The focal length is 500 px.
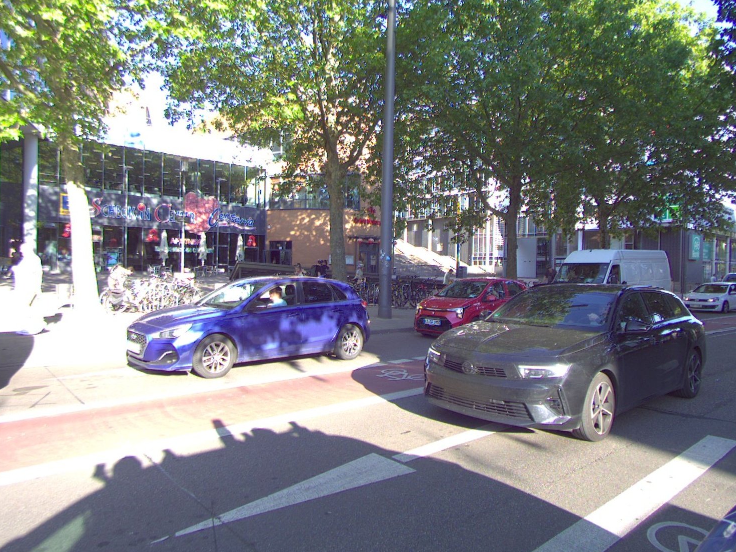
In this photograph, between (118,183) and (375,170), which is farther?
(118,183)

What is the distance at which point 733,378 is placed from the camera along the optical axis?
25.3 ft

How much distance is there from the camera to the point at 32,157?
32785mm

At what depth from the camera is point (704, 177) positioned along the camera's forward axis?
31163 mm

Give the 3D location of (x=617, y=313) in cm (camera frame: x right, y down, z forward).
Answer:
(261, 38, 538)

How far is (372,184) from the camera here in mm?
18290

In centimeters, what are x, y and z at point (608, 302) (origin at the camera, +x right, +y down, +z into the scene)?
(283, 30, 605)

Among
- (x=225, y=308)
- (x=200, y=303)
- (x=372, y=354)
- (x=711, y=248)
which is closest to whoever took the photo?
(x=225, y=308)

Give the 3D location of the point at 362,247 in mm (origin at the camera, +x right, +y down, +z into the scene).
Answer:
(-599, -2809, 49801)

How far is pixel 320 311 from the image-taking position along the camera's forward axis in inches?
331

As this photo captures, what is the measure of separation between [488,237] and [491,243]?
54.5 inches

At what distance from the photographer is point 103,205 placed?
36.8 metres

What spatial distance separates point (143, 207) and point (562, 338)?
39698 millimetres

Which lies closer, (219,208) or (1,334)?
(1,334)

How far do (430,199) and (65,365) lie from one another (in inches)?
1054

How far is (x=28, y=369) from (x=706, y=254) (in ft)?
220

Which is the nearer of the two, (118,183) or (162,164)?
(118,183)

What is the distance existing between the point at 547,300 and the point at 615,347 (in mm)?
1663

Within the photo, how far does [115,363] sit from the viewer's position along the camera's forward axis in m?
7.74

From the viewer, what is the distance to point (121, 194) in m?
37.6

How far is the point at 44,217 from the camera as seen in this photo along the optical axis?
1350 inches

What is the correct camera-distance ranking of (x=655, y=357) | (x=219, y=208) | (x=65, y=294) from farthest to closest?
(x=219, y=208) > (x=65, y=294) > (x=655, y=357)

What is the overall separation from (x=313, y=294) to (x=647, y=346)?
16.2 ft
